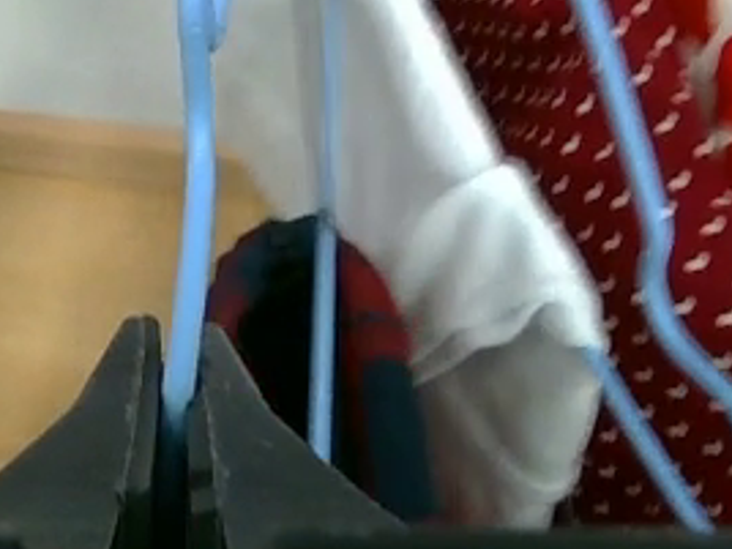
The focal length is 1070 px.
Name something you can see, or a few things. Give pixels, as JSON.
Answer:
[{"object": "skirt", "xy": [337, 340]}]

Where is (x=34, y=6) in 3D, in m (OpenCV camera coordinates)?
(-0.232, -0.187, 0.712)

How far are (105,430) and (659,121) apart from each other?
24.3cm

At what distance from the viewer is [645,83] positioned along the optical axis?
0.315 meters

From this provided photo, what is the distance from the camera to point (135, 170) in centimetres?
65.3

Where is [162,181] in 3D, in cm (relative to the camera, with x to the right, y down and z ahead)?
(-12.9, -5.9, 66.1)

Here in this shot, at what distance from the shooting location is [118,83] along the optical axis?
27.48 inches

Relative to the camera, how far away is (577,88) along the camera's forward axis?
32.6 cm

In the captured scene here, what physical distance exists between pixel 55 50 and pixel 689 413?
53.2cm

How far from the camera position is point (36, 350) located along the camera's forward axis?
60.8 cm

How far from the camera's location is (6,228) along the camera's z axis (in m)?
0.637

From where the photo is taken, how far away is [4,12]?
27.77 inches

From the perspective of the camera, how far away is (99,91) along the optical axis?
693 millimetres

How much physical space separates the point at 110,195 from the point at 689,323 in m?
0.440
